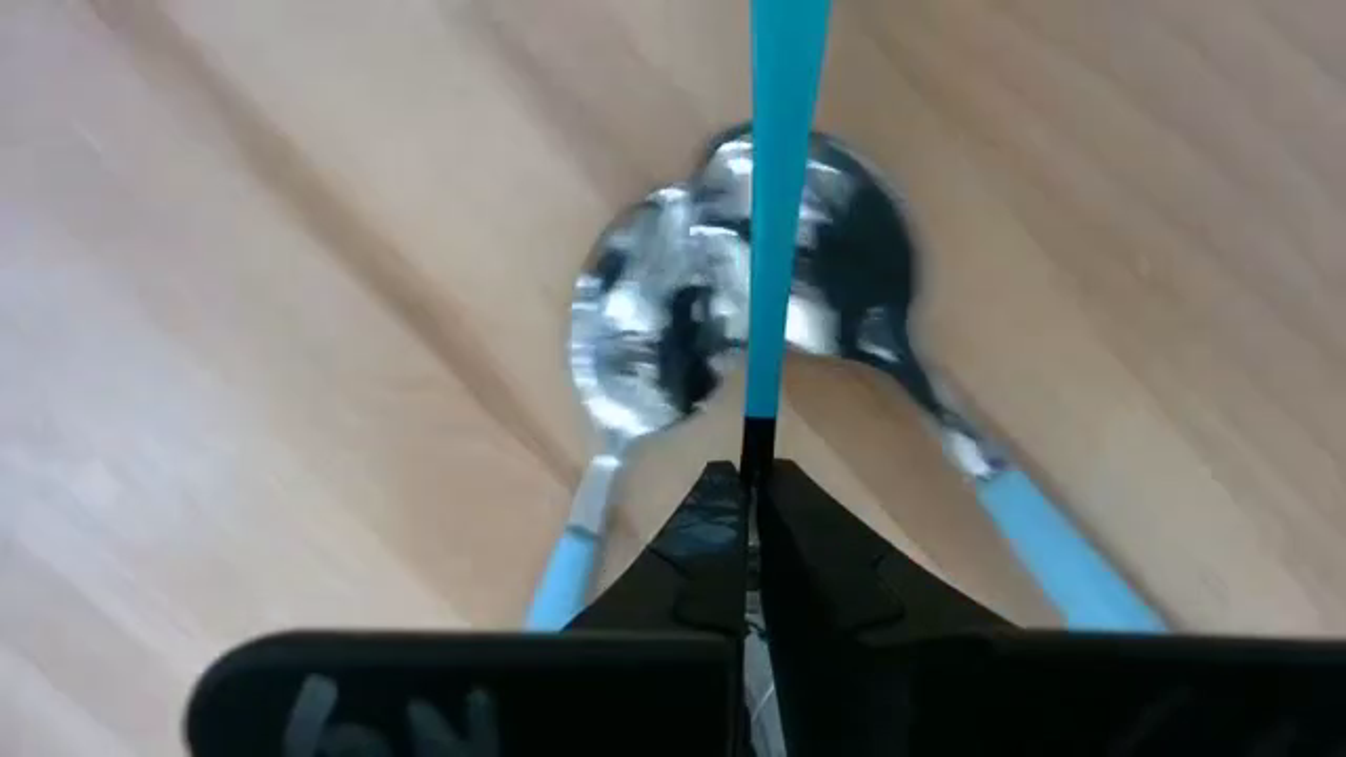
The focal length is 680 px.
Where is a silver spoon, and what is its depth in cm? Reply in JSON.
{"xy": [653, 308], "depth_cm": 11.5}
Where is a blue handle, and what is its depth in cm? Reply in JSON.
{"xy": [1090, 596], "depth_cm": 11.6}
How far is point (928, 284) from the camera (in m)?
0.106
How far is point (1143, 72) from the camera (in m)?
0.090
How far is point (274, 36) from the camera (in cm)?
11.3
